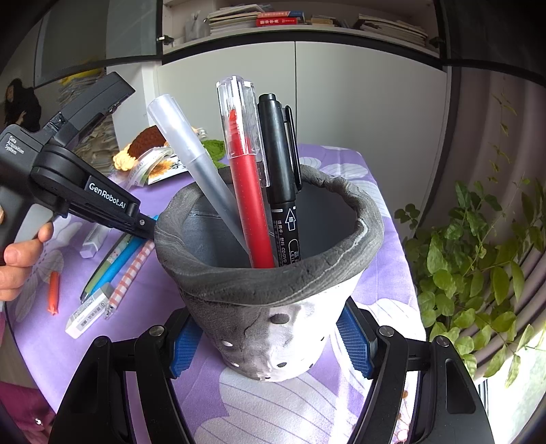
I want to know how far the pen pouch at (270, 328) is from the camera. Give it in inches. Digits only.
2.3
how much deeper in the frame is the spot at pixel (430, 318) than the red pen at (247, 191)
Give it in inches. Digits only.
10.1
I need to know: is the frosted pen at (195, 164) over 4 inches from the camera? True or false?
False
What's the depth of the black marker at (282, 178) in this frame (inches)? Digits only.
3.0
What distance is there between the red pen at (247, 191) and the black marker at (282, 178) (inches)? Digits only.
0.6
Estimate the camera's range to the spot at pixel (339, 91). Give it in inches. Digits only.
20.4
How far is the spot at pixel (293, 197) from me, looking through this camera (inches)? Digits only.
3.2
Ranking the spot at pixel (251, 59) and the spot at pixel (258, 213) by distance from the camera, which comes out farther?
spot at pixel (251, 59)
